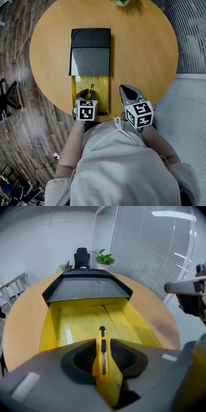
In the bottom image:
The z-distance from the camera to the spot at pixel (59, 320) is 13 cm.
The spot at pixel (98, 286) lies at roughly 17 cm from the camera.
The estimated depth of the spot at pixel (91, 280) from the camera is 20 cm.
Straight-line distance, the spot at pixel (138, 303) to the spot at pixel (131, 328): 16 cm.
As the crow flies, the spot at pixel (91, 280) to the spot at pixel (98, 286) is 5 cm.
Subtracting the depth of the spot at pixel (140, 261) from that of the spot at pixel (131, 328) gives -36 cm.
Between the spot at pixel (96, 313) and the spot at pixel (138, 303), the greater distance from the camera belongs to the spot at pixel (138, 303).
